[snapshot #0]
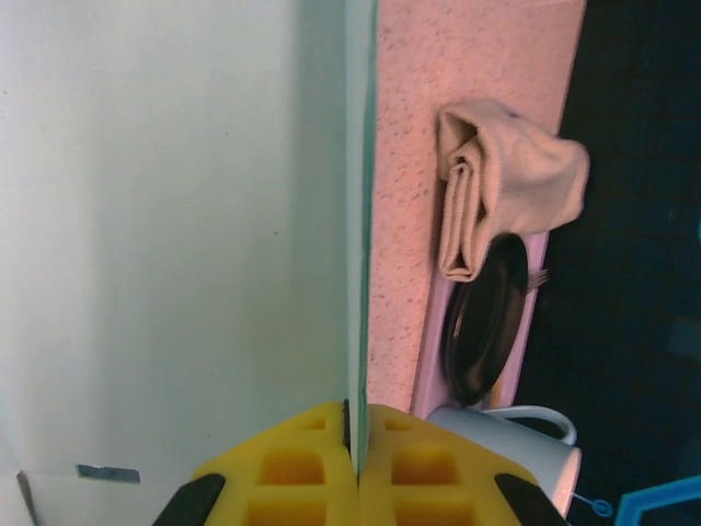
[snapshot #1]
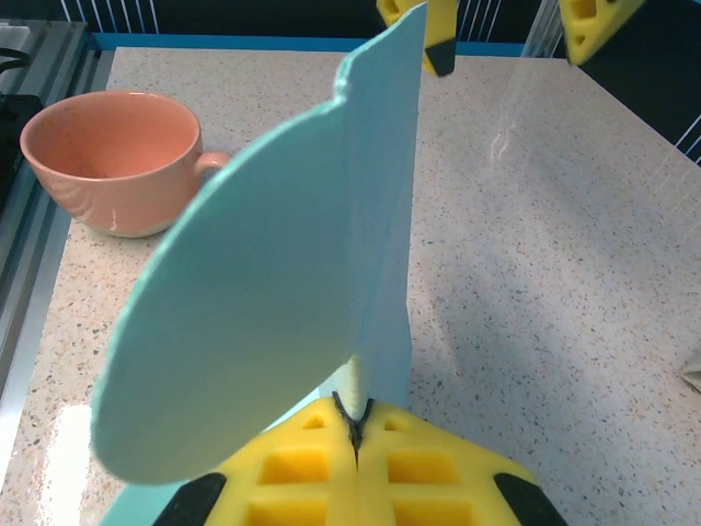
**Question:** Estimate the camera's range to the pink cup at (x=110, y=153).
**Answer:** Approximately 35.6cm.

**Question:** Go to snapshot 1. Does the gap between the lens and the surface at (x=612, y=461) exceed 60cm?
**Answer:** No.

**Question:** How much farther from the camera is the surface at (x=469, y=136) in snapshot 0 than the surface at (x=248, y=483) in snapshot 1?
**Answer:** 19.0cm.

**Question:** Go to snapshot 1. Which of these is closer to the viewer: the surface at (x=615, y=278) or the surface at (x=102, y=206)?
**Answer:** The surface at (x=102, y=206).

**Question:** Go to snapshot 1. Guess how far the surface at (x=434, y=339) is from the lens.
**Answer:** Approximately 31.6cm.

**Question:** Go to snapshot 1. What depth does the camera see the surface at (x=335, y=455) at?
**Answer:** Approximately 6.8cm.

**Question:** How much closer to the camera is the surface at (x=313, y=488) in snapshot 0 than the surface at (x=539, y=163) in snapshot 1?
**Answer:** 43.3cm.

